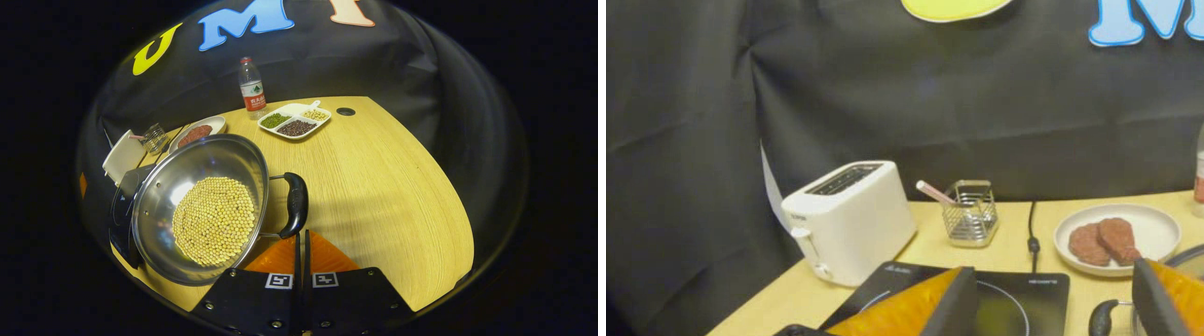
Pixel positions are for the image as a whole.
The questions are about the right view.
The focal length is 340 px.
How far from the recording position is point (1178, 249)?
36.8 centimetres

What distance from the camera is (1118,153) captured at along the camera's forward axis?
23.02 inches

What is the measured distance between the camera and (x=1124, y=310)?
309 millimetres

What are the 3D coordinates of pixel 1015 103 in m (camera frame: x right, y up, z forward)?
(0.228, 0.155, 0.647)

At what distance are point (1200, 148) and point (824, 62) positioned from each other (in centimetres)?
88.8

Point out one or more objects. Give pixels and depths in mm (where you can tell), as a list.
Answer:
- cooktop [1011, 326]: 314 mm
- wire holder [971, 215]
- plate [1149, 228]: 435 mm
- black cable [1032, 241]
- white toaster [847, 218]: 529 mm

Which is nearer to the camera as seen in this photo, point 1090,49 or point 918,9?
point 1090,49

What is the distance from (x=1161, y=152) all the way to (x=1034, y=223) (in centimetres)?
32.8

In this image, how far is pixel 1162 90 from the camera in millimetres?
487

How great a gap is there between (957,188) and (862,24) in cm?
49.7

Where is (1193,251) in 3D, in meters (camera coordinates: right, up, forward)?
(0.337, -0.138, 0.281)

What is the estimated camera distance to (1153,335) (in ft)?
0.27

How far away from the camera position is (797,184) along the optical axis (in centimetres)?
101.5

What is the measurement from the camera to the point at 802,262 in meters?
0.67

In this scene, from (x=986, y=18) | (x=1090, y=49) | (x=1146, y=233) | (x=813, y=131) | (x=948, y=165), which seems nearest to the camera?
(x=1146, y=233)

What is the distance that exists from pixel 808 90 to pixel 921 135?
1.207 ft

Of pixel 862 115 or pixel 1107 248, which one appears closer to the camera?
pixel 1107 248

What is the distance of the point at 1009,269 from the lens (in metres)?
0.50
